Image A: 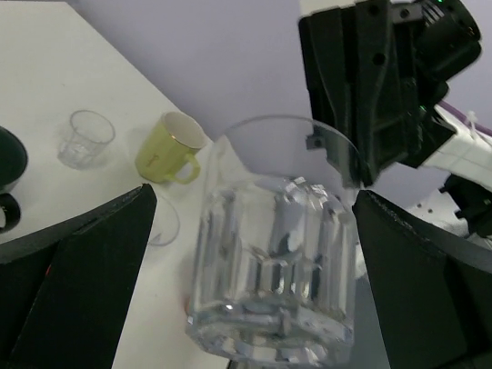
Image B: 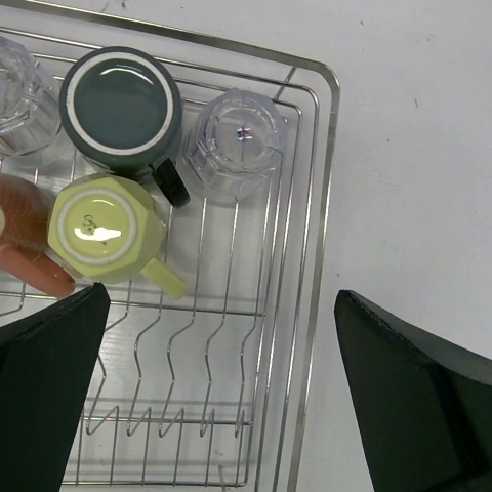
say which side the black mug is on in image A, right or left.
left

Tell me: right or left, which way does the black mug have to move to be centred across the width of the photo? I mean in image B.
right

